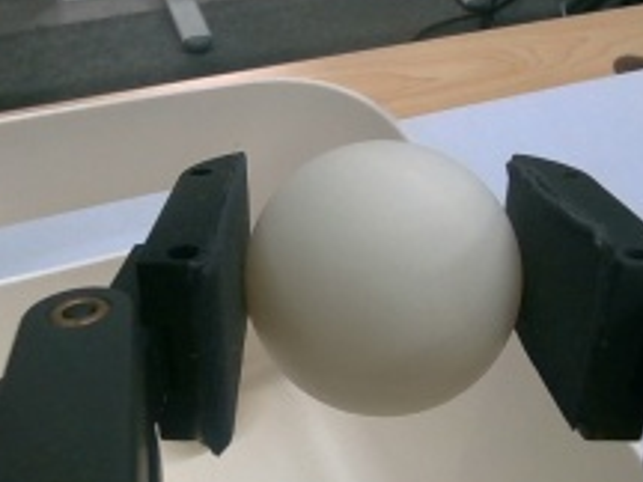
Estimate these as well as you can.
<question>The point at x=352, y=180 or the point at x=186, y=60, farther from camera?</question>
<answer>The point at x=186, y=60.</answer>
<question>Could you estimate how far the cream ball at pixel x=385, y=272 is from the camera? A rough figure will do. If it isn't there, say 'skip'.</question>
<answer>98 millimeters.</answer>
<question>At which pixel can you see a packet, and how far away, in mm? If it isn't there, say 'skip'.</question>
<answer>skip</answer>
